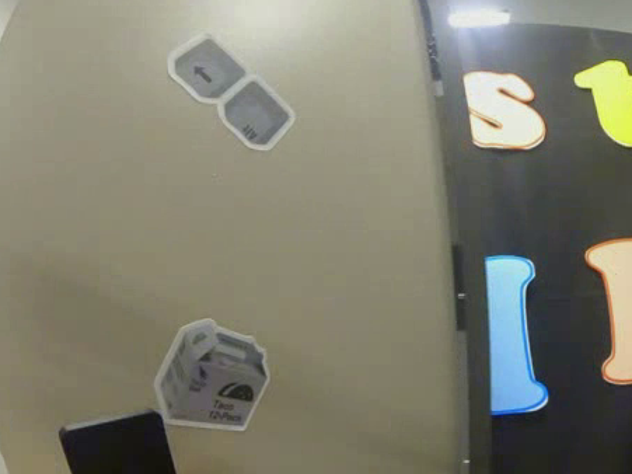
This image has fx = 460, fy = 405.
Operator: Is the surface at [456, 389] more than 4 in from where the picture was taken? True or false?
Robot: True
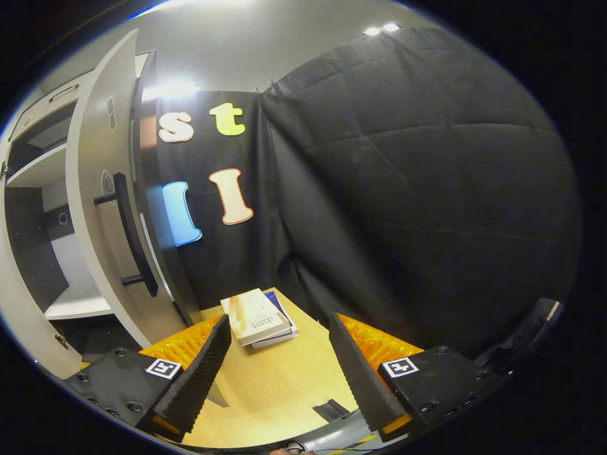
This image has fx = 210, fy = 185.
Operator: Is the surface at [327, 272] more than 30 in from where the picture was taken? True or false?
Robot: True
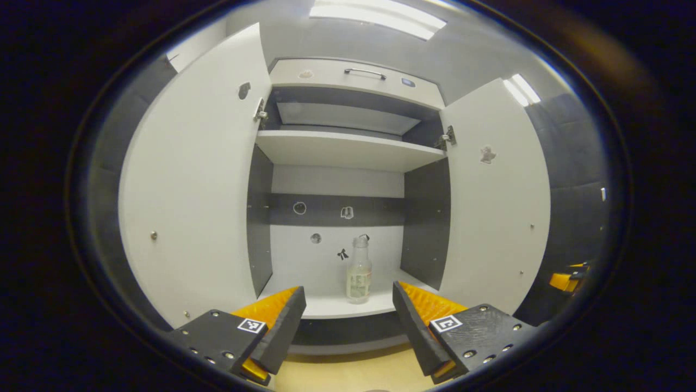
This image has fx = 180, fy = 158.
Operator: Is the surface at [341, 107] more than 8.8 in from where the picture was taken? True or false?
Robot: True
